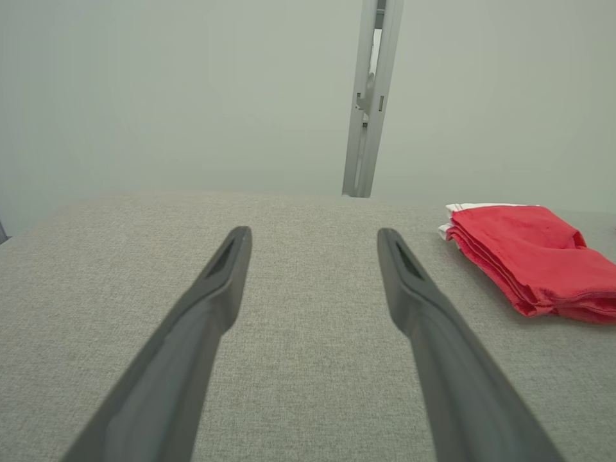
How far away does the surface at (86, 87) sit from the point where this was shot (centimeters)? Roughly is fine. That's 71 centimeters.
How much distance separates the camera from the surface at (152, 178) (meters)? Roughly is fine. Its depth is about 0.82 meters.
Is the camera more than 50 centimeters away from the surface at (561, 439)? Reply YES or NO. NO
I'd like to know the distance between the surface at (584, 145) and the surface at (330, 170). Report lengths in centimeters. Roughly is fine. 67 centimeters or so.
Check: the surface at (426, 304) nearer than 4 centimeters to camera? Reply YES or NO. NO
